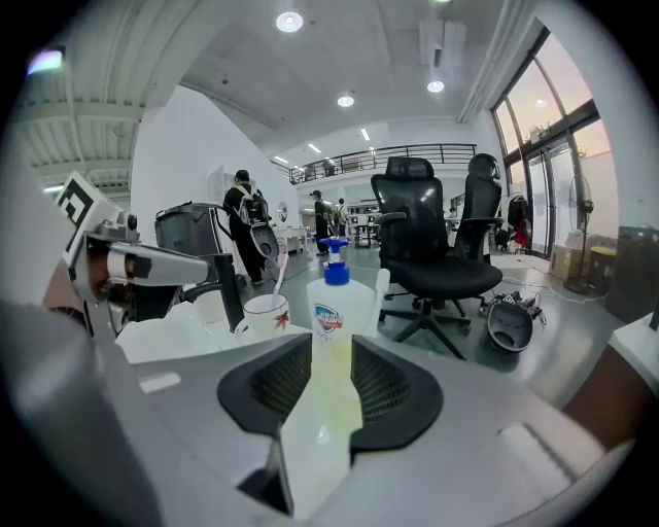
1. Give the depth of the spot at pixel <226, 130> relative to the camera. (in centimetres) Round it. Say it as you would aloud.
two hundred fourteen centimetres
2. i need the depth for the spot at pixel <435, 350>
(in centimetres) Round it. Say it as you would aloud.
sixty-nine centimetres
3. Straight-line distance, the spot at pixel <416, 132> to the spot at pixel <293, 341>? (in centimetres) Round it. Say it as you would aloud.
six hundred fifty-three centimetres
4. Distance of the spot at pixel <470, 234> from the lens? (in centimetres) Round it. Say it as you would aloud.
seventy-four centimetres
5. Can you tell how far the spot at pixel <384, 136> is from the camera? (in centimetres) Round it. Say it as you would aloud.
four hundred fifty-five centimetres
